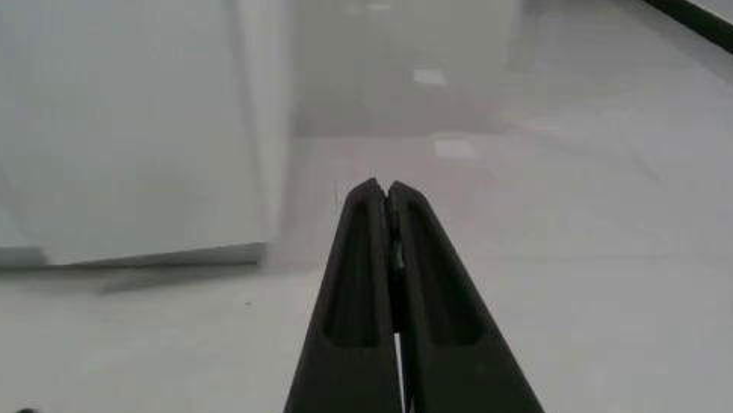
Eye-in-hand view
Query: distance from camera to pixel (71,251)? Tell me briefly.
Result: 34.4 in, roughly.
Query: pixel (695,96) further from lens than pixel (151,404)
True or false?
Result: True
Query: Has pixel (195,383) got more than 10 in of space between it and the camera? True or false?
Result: True
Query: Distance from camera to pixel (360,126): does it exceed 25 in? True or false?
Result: True
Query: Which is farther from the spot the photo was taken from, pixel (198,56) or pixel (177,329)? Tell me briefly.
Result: Pixel (177,329) lies farther out.
